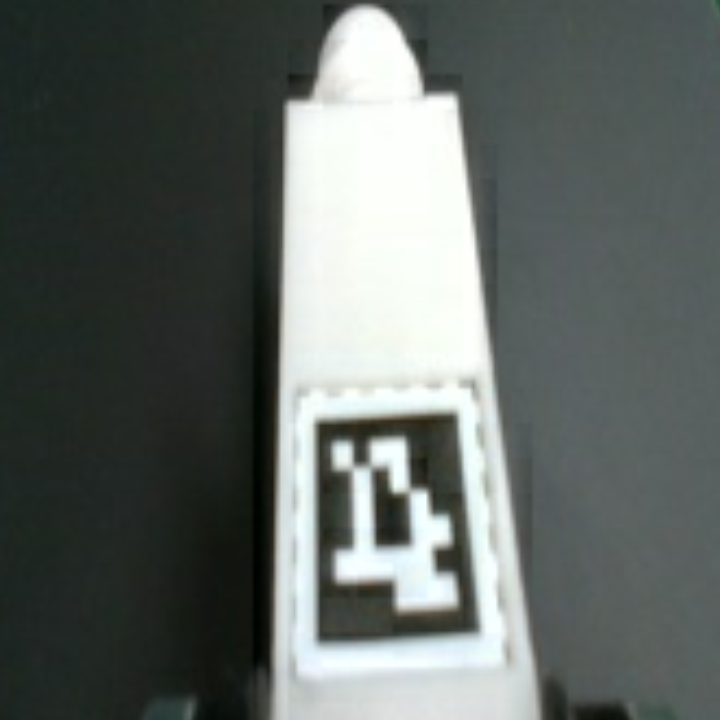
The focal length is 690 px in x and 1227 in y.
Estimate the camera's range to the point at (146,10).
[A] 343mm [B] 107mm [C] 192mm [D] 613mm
[C]
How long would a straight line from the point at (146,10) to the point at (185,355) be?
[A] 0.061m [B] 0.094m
[A]
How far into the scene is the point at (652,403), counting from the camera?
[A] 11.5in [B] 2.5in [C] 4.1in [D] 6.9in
[D]
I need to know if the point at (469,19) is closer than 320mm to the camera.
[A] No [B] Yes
[B]
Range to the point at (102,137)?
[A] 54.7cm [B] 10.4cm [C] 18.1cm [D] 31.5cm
[C]
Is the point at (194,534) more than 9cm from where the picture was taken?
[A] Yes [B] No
[A]
